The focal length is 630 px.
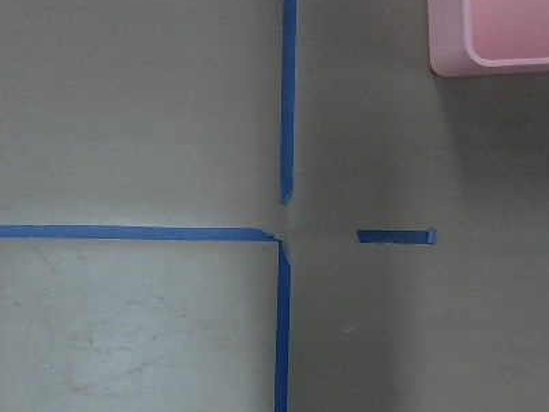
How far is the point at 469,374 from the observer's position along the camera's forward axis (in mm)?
508

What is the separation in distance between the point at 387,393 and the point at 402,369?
2.3 centimetres

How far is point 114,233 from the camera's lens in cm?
48.7

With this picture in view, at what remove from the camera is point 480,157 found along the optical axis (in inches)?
19.62

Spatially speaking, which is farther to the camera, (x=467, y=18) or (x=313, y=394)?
(x=313, y=394)

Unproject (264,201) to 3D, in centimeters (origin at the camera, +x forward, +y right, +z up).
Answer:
(49.2, -0.8, 0.4)

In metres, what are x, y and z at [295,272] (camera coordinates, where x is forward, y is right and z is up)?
(0.496, 0.016, -0.052)

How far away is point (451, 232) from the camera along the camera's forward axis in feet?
1.643

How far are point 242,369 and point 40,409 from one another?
0.164 m

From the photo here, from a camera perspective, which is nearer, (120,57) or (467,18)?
(467,18)

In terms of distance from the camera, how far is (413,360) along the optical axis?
50.5 centimetres

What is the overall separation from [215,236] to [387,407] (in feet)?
0.632

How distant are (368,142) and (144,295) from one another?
211 mm

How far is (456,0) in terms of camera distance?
16.42 inches

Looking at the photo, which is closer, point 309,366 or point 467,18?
point 467,18

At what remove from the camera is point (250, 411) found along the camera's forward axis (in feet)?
1.644

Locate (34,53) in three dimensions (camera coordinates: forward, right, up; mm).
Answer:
(476, -183, 116)

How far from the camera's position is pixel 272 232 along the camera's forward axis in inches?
19.43

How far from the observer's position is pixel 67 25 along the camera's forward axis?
0.476 metres

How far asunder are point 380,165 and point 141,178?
18.5cm

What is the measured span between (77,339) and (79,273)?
52mm
